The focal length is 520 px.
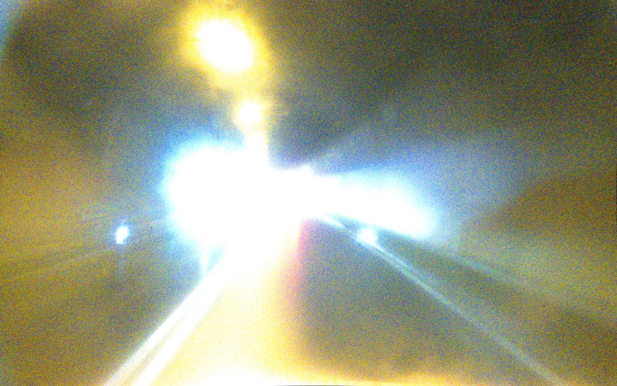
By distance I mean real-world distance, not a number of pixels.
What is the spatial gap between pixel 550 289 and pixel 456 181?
5377 millimetres

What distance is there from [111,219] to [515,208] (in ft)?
48.1

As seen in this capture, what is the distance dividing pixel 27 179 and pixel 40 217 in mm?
1052

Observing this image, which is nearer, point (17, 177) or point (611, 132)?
point (611, 132)

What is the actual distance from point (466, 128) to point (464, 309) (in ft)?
18.6

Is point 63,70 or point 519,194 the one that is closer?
point 519,194

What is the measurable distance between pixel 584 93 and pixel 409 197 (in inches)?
408

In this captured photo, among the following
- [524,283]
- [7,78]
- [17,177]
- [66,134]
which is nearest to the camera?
[524,283]

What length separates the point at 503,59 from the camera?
915cm

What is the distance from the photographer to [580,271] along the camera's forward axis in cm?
685

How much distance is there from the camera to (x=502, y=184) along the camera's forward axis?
9.67m

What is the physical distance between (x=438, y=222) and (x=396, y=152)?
624cm

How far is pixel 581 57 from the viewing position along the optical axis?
681cm

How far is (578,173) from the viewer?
709 cm

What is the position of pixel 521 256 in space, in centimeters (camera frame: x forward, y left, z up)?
(855, -343, -104)

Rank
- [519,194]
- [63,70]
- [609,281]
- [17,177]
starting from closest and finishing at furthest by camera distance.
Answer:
[609,281] < [519,194] < [17,177] < [63,70]

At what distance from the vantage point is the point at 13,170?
12.3 meters

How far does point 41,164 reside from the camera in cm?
1356

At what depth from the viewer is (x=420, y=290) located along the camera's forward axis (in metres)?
8.53

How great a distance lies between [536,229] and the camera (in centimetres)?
818

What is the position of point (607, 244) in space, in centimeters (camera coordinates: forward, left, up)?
(638, -361, -65)

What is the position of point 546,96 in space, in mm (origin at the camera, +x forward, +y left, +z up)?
(7939, -3563, 1354)
